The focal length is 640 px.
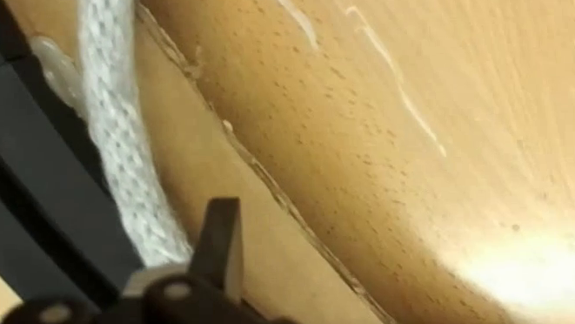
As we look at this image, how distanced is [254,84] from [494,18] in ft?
0.352

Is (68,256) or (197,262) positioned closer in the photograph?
(197,262)

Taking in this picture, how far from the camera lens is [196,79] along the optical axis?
0.970ft

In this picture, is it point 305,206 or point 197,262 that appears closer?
point 197,262

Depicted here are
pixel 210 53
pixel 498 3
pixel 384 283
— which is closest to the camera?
pixel 498 3

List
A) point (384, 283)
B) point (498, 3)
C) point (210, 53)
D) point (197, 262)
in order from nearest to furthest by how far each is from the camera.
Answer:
point (197, 262)
point (498, 3)
point (210, 53)
point (384, 283)

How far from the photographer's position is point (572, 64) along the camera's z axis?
0.874ft

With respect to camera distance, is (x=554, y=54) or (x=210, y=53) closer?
(x=554, y=54)

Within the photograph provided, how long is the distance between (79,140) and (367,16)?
12.8cm

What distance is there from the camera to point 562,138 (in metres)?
0.278

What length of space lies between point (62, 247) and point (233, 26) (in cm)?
11.8

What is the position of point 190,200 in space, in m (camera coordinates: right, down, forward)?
(-0.038, 0.016, 0.255)

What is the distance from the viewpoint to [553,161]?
11.10 inches

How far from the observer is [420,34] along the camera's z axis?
27.3 centimetres

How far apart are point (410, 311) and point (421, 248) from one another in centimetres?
3.7

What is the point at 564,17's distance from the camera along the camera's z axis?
0.261 meters

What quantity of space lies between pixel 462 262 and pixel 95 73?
18.8 centimetres

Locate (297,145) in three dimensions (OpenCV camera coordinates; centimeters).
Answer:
(0.5, -0.7, 30.0)

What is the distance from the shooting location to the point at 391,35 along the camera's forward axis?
275mm

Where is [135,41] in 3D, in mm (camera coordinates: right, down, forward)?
(-55, -44, 239)

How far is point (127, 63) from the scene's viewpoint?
0.236 m

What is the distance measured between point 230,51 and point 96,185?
0.087m

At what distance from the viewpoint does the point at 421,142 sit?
0.289 meters
